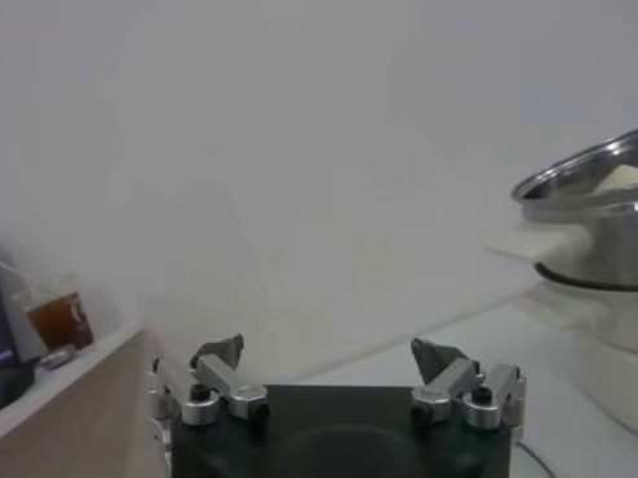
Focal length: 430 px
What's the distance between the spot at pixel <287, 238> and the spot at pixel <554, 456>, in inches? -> Estimated: 18.4 inches.
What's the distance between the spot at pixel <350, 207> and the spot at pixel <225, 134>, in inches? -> Estimated: 9.3 inches.
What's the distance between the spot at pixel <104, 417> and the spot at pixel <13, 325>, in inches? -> Estimated: 9.0 inches.
